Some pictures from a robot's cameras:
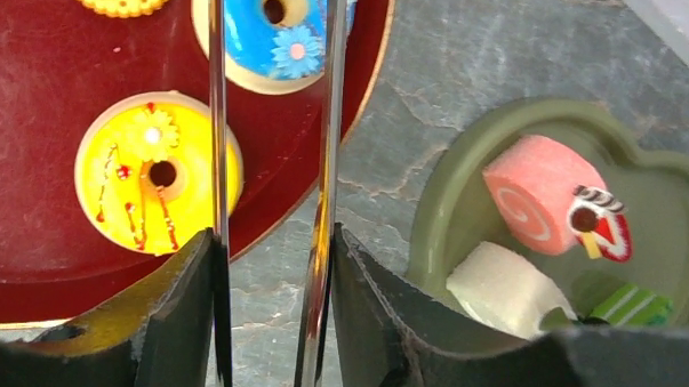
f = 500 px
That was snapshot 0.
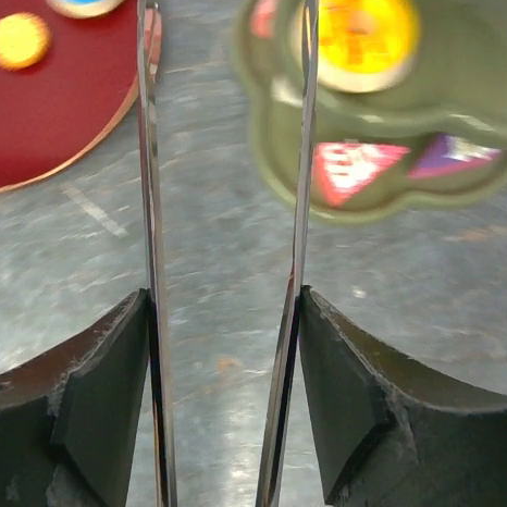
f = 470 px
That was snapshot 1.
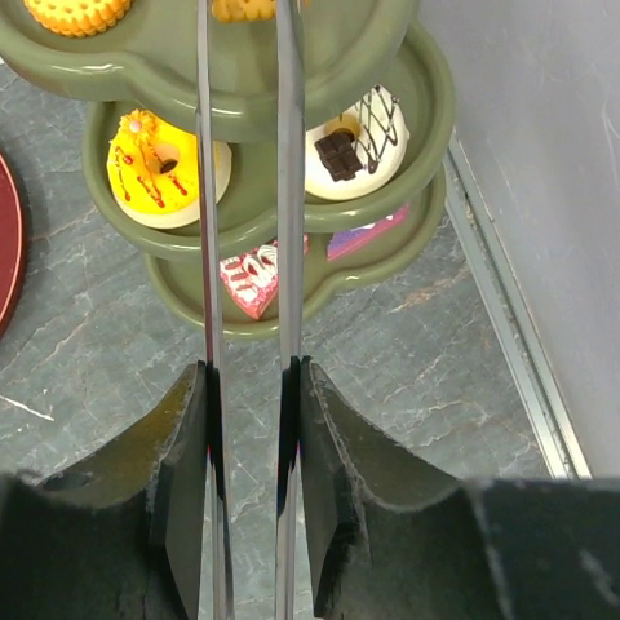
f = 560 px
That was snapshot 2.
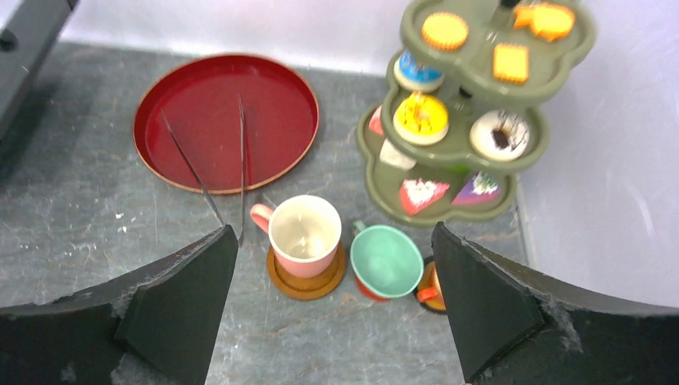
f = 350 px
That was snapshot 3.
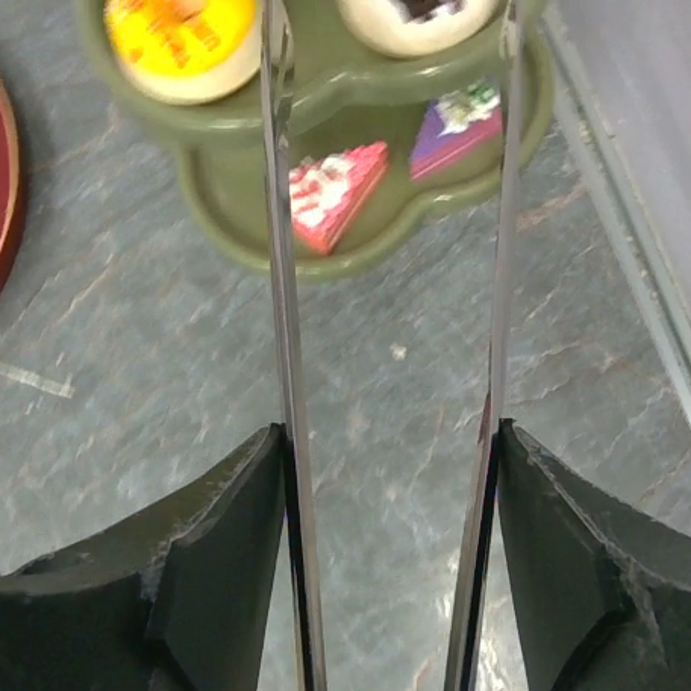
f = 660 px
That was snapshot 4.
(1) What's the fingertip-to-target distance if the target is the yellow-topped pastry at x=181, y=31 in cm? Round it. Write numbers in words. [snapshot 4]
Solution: Twenty-one centimetres.
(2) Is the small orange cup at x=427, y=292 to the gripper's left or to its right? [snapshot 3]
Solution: Right.
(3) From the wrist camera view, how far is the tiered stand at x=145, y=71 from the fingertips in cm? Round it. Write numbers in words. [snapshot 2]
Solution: Twelve centimetres.
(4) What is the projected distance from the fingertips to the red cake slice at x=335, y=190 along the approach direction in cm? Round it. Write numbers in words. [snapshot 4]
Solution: Twenty-four centimetres.
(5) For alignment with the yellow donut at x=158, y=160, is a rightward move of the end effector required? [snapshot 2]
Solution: No.
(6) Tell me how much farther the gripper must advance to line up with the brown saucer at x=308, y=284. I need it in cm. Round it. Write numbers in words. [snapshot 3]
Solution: Twelve centimetres.
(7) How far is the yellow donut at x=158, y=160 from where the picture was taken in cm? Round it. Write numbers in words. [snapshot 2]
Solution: Thirty centimetres.
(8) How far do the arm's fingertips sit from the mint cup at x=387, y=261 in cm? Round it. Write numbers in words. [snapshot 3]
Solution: Thirty-five centimetres.
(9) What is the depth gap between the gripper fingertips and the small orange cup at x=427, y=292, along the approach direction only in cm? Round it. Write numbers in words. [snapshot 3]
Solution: Nine centimetres.
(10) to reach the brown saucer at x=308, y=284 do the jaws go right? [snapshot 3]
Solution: No.
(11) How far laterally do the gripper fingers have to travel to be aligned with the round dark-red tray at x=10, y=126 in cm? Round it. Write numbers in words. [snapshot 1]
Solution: Nineteen centimetres left.
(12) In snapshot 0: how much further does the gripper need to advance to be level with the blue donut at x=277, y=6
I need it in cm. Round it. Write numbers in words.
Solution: Ten centimetres.
